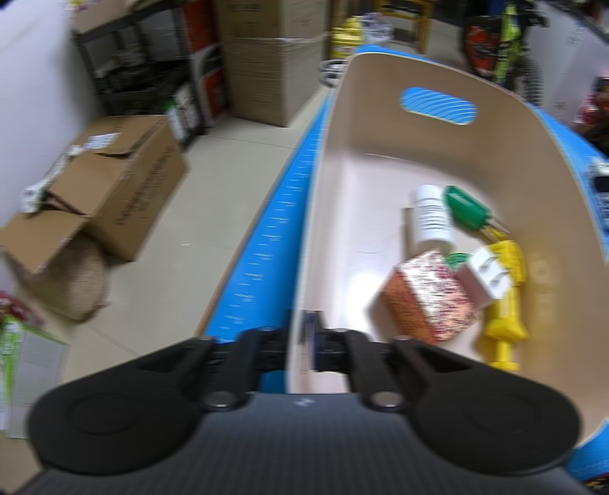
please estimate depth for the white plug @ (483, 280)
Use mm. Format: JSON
{"estimate_mm": 160}

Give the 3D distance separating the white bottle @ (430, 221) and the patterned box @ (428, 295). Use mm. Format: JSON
{"estimate_mm": 81}

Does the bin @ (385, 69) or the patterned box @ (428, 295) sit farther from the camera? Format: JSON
{"estimate": "bin"}

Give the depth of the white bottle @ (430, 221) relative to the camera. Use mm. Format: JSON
{"estimate_mm": 224}

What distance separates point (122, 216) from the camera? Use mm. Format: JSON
{"estimate_mm": 642}

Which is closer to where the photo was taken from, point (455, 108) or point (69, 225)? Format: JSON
{"estimate": "point (455, 108)"}

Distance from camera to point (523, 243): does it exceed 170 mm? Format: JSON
{"estimate": true}

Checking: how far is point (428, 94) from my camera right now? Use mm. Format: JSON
{"estimate_mm": 384}

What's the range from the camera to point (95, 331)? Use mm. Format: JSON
{"estimate_mm": 626}

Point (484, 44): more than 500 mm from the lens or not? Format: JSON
{"estimate": true}

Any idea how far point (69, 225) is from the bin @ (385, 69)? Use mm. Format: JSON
{"estimate_mm": 711}

